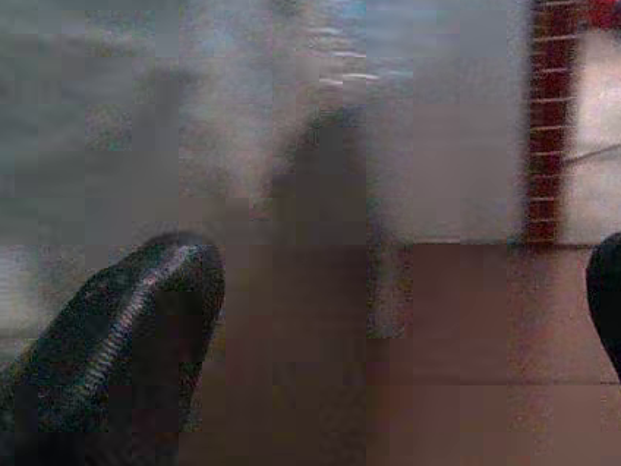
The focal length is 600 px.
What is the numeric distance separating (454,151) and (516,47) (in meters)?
0.18

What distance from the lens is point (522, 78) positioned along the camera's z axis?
81.0 centimetres

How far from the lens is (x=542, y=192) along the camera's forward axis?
92.0 centimetres

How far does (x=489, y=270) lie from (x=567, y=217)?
187 millimetres

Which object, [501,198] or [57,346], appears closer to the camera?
[57,346]

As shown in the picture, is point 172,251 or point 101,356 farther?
point 172,251

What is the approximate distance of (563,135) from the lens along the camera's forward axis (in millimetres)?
850

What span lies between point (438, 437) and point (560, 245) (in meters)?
0.39

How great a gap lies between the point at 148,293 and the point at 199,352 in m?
0.02

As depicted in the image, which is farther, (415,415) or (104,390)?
(415,415)

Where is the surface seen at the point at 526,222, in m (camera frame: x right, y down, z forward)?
(0.357, -0.018, 0.965)

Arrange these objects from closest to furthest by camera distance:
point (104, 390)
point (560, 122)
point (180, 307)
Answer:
point (104, 390) < point (180, 307) < point (560, 122)

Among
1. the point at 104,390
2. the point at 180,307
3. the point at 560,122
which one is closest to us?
the point at 104,390

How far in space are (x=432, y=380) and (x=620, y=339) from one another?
2.703ft

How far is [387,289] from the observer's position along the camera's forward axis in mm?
951

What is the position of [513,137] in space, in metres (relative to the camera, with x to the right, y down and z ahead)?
(0.303, -0.144, 0.873)

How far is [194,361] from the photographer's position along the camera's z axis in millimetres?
94

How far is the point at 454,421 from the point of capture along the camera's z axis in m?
0.84

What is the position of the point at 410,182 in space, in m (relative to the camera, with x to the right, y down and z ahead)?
(0.162, -0.082, 0.960)

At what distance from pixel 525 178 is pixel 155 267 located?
2.964ft

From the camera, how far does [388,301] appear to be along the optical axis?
942 mm

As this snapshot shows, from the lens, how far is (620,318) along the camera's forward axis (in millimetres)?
87

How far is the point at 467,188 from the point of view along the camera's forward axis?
0.95 meters
